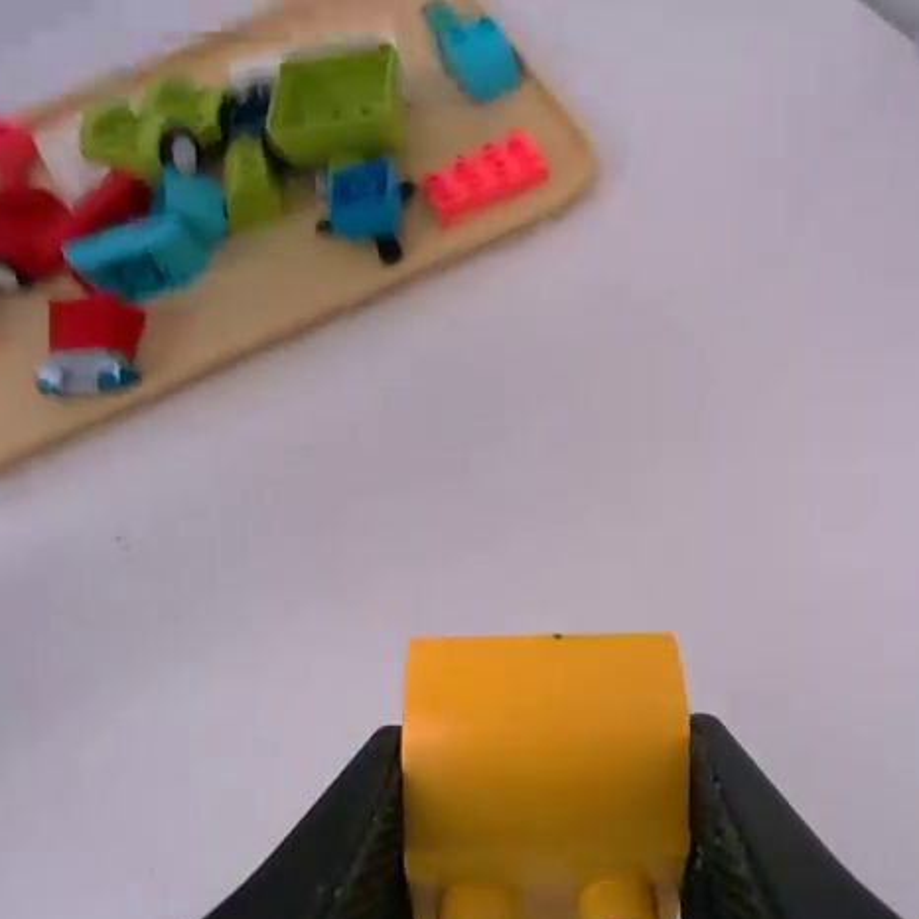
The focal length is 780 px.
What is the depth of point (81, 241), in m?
0.40
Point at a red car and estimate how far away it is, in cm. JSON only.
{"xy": [16, 235], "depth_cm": 41.9}
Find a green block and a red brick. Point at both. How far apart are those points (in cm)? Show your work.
Green block: at (334, 107), depth ≈ 42.2 cm
Red brick: at (488, 174), depth ≈ 40.7 cm
Difference in the image plane ≈ 9.6 cm
Depth difference = 42.2 - 40.7 = 1.5 cm
Total distance = sqrt(difference in the image plane^2 + depth difference^2) = sqrt(9.6^2 + 1.5^2) = 9.7 cm
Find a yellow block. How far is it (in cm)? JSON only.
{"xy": [549, 760], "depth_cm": 8.3}
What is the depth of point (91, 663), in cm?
32.6
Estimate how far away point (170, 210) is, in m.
0.40
